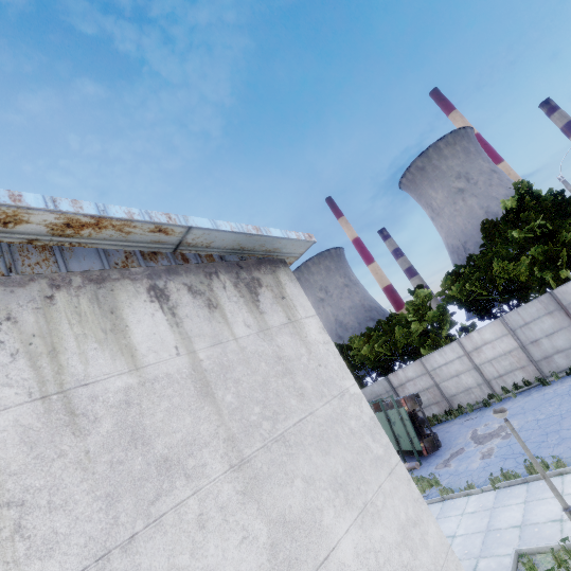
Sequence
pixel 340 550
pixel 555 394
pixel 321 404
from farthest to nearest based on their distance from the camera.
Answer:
pixel 555 394 → pixel 321 404 → pixel 340 550

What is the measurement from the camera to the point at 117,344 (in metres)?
3.79

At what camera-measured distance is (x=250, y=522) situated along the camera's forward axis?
11.8ft

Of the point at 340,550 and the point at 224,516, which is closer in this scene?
the point at 224,516

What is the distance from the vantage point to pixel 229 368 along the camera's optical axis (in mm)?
4493

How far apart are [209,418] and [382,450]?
119 inches

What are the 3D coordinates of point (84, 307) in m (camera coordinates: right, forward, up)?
(-2.18, 3.79, -0.24)

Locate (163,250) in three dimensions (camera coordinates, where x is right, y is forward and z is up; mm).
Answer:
(-1718, 4878, 499)

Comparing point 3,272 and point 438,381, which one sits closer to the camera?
point 3,272

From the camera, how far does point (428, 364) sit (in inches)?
849

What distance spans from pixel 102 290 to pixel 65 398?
4.15ft

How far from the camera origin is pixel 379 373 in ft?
106

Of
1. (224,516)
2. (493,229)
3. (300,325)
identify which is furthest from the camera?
(493,229)

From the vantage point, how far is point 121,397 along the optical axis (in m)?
3.52

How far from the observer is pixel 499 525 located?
30.2 feet

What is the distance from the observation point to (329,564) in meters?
3.87

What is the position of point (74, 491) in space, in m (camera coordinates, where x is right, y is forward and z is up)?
(-1.73, 2.92, -1.69)

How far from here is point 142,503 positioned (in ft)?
10.3

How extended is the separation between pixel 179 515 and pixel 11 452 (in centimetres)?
151

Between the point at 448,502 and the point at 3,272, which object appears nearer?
the point at 3,272

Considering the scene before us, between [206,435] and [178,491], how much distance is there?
0.58 m

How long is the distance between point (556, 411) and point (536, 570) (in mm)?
8550

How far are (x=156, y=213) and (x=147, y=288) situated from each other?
966mm
